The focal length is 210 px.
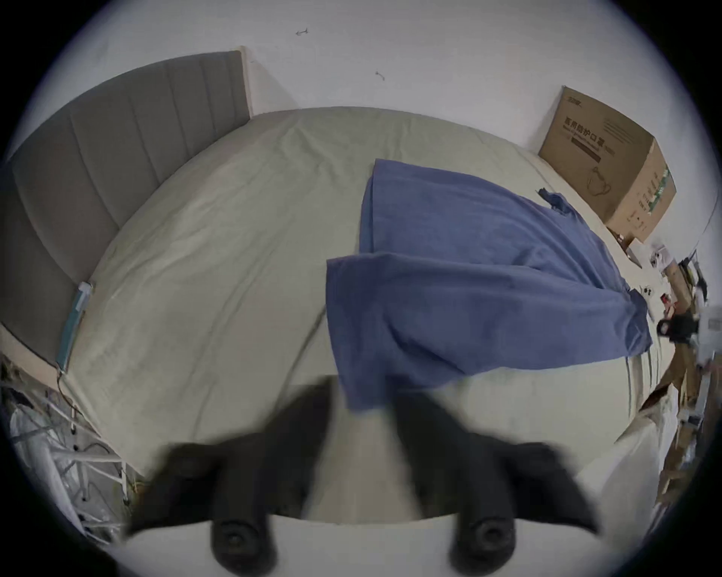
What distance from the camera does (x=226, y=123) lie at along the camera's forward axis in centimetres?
52.4

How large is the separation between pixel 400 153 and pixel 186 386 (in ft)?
1.650

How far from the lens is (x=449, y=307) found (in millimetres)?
183

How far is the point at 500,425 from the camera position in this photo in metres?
0.128

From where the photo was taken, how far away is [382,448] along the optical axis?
0.120 m

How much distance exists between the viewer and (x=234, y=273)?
0.195m

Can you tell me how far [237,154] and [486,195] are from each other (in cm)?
52.9

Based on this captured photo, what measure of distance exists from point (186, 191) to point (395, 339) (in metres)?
0.455

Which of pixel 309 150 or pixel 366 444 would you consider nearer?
pixel 366 444

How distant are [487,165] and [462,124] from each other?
0.560 metres

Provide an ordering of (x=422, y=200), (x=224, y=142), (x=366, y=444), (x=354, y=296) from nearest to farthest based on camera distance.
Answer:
(x=366, y=444)
(x=354, y=296)
(x=422, y=200)
(x=224, y=142)

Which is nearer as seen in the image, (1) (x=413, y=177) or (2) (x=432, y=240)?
(2) (x=432, y=240)

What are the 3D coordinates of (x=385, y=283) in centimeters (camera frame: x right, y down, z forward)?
(2.2, -0.6, 19.5)

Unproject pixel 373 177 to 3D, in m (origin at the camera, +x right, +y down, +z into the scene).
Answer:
(0.018, -0.174, 0.304)

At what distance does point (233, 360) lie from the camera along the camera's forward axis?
14.8 cm

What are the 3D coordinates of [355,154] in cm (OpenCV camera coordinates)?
(-1.2, -26.4, 36.3)

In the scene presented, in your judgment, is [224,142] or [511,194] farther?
[224,142]

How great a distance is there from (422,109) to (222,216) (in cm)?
97.8

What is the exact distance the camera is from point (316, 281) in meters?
0.195

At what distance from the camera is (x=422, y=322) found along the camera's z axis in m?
0.174

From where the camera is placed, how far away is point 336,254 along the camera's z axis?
0.215 metres

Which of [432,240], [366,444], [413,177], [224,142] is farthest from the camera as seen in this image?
[224,142]
